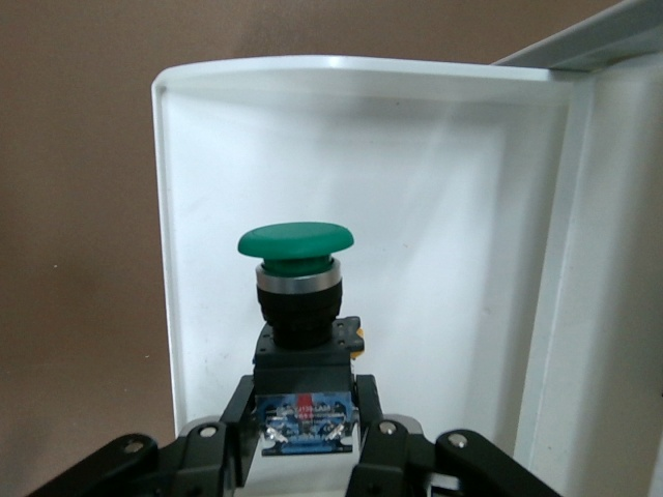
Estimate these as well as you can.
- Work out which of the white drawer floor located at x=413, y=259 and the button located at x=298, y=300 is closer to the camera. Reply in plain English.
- Between the white drawer floor located at x=413, y=259 and the button located at x=298, y=300, the one more in the foreground is the button.
